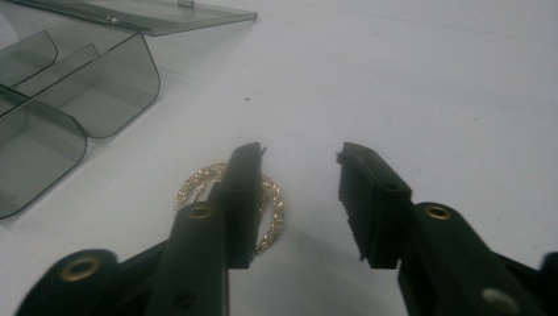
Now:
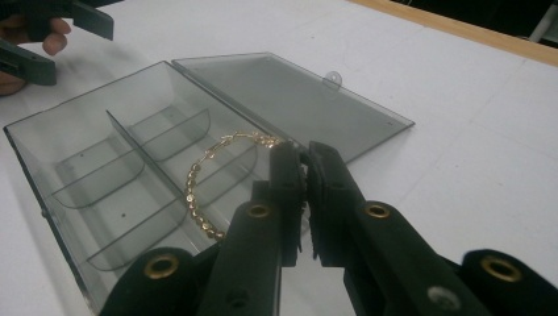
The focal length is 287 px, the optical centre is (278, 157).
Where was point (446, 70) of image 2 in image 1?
out of view
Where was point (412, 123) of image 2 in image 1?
[256, 14]
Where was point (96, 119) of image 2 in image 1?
out of view
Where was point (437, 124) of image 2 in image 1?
[279, 12]
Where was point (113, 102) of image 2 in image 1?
out of view
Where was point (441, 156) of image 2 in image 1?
[280, 31]
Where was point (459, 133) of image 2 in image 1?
[297, 14]
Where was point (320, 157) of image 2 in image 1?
on the gripper
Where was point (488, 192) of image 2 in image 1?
[316, 45]
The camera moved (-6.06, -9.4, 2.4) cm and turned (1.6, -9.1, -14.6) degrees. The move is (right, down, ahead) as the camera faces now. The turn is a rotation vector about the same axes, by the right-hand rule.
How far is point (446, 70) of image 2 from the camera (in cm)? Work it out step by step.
Same point in image 1: out of view, so can't triangulate
Estimated depth ≈ 30.8 cm
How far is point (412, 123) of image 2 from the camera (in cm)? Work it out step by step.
Same point in image 1: (256, 14)
Lens distortion: small
Without the rotation = (256, 14) rotated by (-1.6, 9.1, 14.6) degrees = (337, 27)
Parallax in y = 27 - 123 = -96 px
Pixels from centre = 27 - 157 = -130 px
Depth = (focal length * move down - pixels from centre * move ahead) / parallax = (287 * (-9.4) - (-130) * 2.4) / (-96) = (-2697.8 - (-312)) / (-96) = -2385.8 / (-96) = 24.9 cm
